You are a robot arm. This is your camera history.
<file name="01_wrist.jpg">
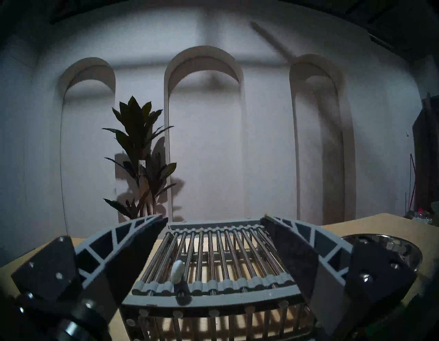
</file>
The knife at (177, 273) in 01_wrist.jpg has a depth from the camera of 0.5 ft.
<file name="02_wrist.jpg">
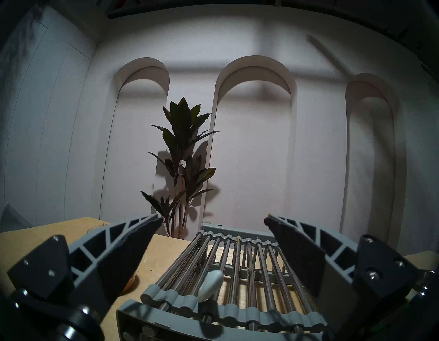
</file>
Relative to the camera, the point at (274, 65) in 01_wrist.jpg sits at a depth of 5.4 ft.
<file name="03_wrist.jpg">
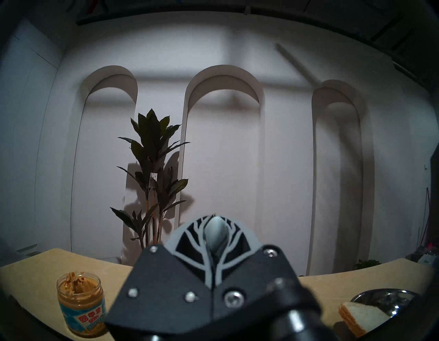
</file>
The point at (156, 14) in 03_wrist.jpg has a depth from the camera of 5.6 ft.
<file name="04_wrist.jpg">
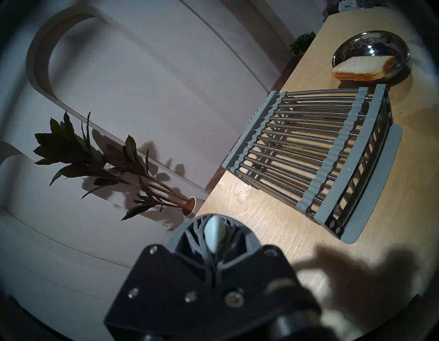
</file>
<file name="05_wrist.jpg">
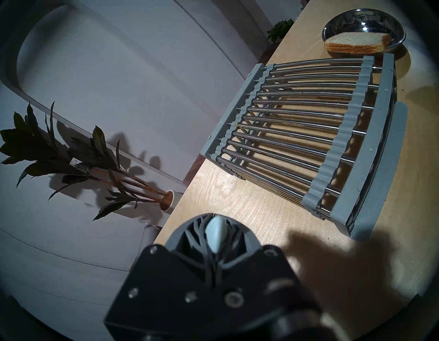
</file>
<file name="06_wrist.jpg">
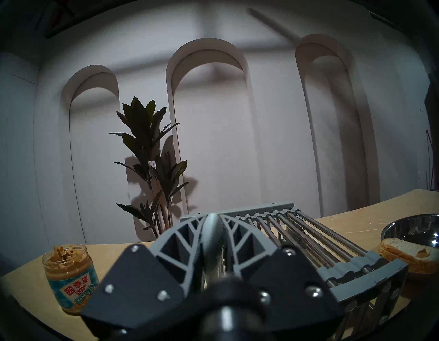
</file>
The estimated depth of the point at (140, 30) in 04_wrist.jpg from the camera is 3.7 ft.
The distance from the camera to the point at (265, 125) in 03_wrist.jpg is 5.2 ft.
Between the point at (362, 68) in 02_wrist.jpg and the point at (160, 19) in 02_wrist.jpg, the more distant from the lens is the point at (160, 19) in 02_wrist.jpg.
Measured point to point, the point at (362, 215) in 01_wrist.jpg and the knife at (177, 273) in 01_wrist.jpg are 8.0 ft apart.
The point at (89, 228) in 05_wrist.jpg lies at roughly 4.8 ft from the camera.
